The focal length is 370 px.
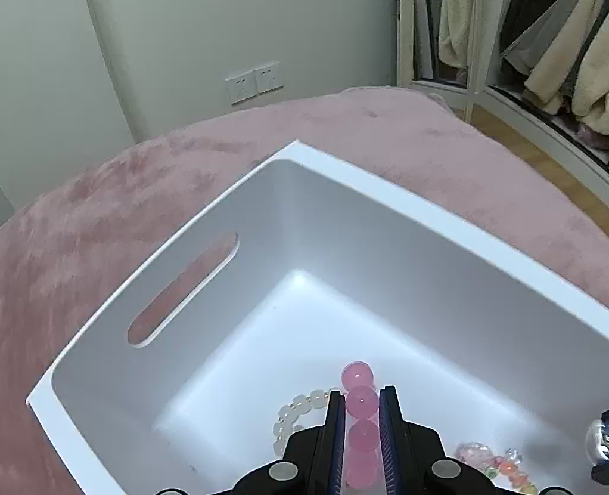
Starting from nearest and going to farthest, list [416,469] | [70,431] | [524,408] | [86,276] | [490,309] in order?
[416,469]
[70,431]
[490,309]
[524,408]
[86,276]

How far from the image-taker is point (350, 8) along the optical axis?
0.97 meters

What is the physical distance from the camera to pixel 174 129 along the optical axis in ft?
3.28

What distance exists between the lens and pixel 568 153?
1151 mm

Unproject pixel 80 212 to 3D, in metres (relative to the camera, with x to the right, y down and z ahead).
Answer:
(-0.221, -0.043, 0.311)

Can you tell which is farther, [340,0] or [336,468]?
[340,0]

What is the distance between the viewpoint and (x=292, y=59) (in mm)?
1034

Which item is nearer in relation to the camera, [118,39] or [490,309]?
[490,309]

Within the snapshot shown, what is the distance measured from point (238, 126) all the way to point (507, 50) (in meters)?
1.41

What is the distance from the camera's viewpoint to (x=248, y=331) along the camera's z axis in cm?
23.1

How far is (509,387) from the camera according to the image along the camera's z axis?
0.565ft

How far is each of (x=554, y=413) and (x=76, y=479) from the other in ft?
0.77

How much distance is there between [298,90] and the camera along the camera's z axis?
1.13m

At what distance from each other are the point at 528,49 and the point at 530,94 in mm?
205

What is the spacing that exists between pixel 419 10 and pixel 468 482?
2.03 meters

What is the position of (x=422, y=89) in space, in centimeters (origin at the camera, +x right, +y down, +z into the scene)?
(56.4, -83.1, 168.2)

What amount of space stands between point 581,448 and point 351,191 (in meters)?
0.21

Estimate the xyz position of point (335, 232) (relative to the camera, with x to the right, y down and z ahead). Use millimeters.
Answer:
(17, -8, 199)

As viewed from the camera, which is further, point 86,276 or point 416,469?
point 86,276

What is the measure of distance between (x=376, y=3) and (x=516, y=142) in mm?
809

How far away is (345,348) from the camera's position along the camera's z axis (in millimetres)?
218

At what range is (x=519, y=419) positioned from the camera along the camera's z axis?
0.569 ft

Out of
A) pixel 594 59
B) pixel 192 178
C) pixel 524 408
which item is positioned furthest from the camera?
pixel 594 59
